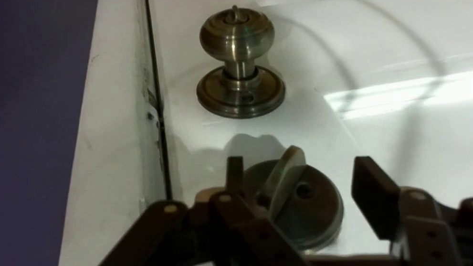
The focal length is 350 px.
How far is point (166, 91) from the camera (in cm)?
27.8
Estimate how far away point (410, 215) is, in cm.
10.9
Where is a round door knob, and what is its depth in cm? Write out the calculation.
Pixel: (240, 88)
Edges: (241, 8), (241, 118)
Size in the image = 118 - 8 = 110 px
Real size: about 7.5 cm
Depth = focal length * real size / size in the image = 350 * 7.5 / 110 = 23.9 cm
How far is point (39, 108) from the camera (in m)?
0.265
